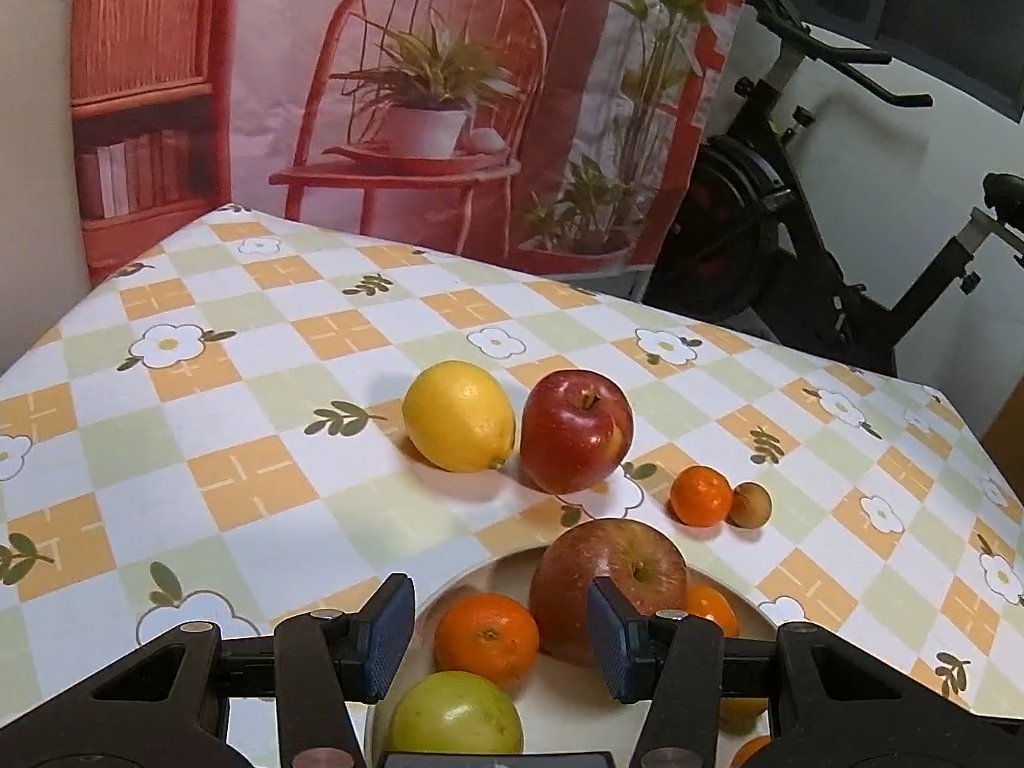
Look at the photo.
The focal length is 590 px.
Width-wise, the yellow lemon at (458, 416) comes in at 2.1 in.
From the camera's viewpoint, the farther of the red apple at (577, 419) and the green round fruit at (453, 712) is the red apple.
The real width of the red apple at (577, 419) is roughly 2.3 in.
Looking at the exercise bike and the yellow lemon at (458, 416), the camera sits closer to the yellow lemon.
